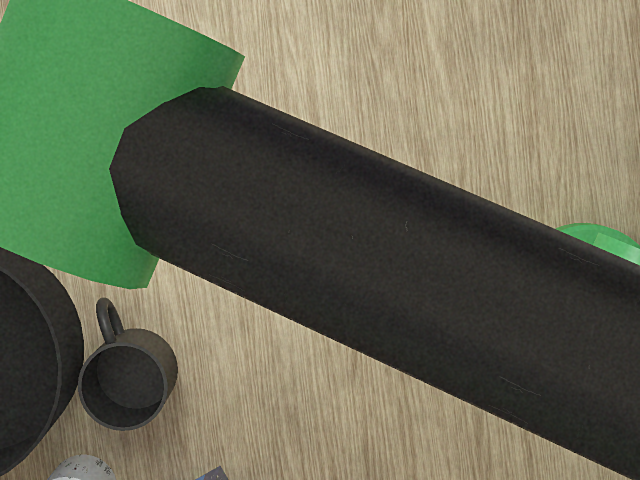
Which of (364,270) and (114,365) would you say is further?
(114,365)

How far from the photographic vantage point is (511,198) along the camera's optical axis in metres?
1.135

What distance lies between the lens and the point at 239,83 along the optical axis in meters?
1.127

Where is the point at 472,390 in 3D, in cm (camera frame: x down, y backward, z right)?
(5.4, -46.1, 5.5)

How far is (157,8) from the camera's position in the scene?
3.681 ft

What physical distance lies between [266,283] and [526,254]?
0.096 m

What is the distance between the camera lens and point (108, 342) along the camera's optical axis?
42.36 inches

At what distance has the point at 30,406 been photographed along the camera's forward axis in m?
1.146

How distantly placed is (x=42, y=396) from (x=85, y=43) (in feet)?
2.385

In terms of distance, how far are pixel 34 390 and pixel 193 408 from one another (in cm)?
14.3

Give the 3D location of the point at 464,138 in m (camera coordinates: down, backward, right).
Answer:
(-0.090, -1.131, 0.128)

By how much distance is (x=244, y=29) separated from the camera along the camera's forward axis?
1124mm

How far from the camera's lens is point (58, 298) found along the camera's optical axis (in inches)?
43.14

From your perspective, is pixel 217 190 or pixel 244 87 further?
pixel 244 87

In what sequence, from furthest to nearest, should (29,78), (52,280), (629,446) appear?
(52,280) > (29,78) > (629,446)

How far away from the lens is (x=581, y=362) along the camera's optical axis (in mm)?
438

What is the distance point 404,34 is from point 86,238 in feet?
2.255
